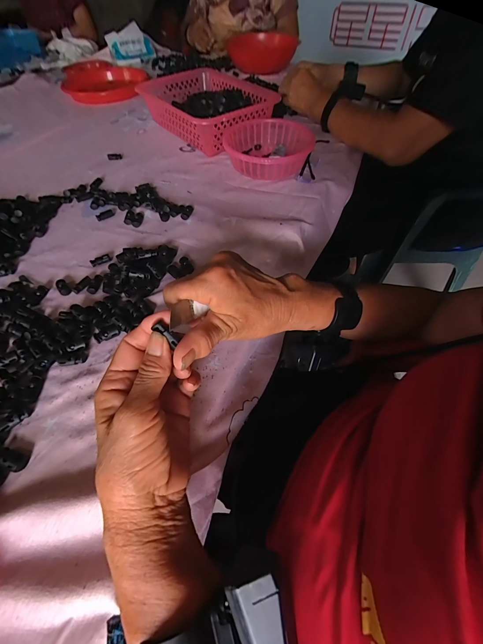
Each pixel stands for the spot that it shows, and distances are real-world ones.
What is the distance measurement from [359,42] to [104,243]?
1880 millimetres

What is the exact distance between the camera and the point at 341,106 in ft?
1.86

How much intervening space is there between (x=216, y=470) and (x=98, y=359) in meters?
0.18

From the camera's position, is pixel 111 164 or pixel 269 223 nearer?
pixel 269 223

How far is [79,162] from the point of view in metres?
0.56

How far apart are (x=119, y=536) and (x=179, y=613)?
54mm

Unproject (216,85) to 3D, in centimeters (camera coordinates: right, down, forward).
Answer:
(-6.0, -56.7, 66.2)

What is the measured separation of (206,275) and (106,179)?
1.493 ft

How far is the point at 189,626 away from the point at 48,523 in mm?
138

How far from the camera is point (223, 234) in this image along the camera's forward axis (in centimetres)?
42.2

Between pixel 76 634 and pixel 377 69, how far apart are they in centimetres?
108.7

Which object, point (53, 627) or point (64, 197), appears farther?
point (64, 197)

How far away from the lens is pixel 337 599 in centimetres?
16.9

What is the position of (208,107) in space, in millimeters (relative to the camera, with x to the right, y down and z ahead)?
(-68, -442, 567)

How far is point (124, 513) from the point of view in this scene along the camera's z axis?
16.7 centimetres

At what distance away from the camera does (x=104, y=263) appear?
1.286ft

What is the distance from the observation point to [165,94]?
0.67 meters

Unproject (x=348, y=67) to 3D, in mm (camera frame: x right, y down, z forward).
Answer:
(278, -660, 715)

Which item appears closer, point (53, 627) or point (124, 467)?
point (124, 467)

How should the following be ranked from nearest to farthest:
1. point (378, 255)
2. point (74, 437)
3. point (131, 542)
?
point (131, 542), point (74, 437), point (378, 255)

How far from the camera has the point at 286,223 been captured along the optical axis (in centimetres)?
42.4

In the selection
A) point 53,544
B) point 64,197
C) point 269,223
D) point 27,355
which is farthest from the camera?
point 64,197

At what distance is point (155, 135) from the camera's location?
63.4cm
